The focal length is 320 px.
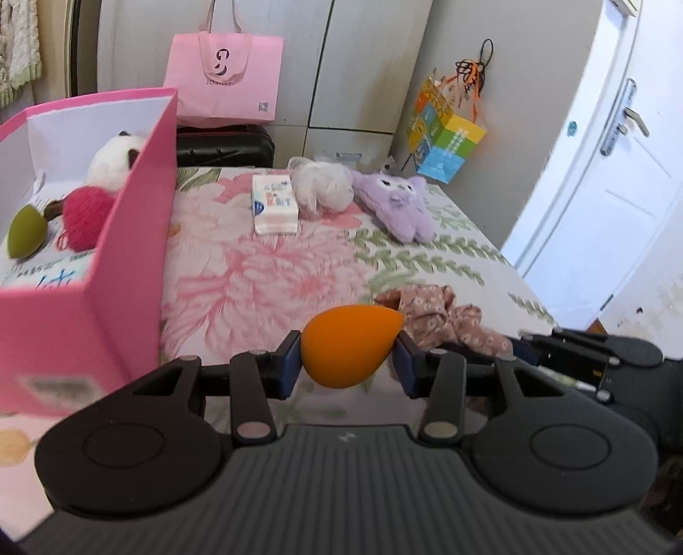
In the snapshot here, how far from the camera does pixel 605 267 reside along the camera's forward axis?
0.888m

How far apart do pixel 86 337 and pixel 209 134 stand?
0.800 meters

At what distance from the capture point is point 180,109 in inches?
26.14

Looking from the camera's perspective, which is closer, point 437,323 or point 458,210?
point 437,323

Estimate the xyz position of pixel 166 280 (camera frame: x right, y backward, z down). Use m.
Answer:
(-0.137, -0.218, 0.013)

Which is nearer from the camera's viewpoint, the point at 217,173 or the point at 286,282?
the point at 286,282

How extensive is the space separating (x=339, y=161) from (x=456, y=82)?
52.5 cm

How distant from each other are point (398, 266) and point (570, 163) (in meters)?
0.572

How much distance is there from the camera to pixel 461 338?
18.1 centimetres

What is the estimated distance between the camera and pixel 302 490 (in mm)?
45

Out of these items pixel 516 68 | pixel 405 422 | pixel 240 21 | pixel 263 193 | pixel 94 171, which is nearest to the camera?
pixel 405 422

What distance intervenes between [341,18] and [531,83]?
587mm

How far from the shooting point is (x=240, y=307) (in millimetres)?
218

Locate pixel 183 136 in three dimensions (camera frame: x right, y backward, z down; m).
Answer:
(-0.421, -0.710, -0.334)

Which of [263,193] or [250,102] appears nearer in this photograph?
[263,193]

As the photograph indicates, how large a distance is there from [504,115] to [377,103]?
1.635 ft

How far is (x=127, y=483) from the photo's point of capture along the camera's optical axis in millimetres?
38

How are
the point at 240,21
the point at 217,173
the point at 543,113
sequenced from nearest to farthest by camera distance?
the point at 217,173, the point at 543,113, the point at 240,21

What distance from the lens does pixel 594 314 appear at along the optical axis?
113.4 centimetres

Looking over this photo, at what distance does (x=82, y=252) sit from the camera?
0.667 ft

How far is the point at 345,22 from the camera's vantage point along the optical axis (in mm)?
771

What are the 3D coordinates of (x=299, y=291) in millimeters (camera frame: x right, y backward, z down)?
(-35, -245, 21)

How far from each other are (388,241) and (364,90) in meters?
0.850
